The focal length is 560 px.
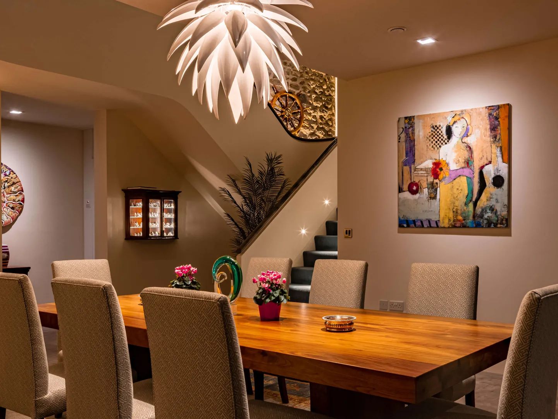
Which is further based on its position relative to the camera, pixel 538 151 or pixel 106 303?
pixel 538 151

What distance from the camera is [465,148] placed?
14.3 feet

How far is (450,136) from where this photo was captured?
4473 millimetres

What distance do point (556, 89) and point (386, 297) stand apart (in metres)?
2.16

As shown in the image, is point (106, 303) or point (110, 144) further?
point (110, 144)

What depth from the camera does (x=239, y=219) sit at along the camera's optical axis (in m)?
8.13

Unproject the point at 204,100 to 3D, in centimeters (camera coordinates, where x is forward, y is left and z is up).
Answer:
(699, 93, 135)

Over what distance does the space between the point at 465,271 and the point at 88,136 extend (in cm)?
667

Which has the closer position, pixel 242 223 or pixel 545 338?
pixel 545 338

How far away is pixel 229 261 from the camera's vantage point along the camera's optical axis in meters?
2.83

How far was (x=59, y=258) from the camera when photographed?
26.3 ft

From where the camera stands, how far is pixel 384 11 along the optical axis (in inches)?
137

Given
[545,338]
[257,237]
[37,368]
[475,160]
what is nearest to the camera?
[545,338]

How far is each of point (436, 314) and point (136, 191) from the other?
4734mm

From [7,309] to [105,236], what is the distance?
440cm

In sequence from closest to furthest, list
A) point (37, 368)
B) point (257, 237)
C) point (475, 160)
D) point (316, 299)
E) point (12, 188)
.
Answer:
point (37, 368)
point (316, 299)
point (475, 160)
point (257, 237)
point (12, 188)

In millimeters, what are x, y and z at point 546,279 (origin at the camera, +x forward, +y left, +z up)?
(4055, -1964, -515)

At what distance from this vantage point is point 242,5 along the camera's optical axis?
254 cm

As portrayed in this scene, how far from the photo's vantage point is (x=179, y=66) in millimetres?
2954

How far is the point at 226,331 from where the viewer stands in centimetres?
160

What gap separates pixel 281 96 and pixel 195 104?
2.18 metres

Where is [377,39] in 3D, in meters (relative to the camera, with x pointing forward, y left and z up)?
(4.01, -0.71, 1.22)

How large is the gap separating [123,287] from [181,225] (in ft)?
3.93
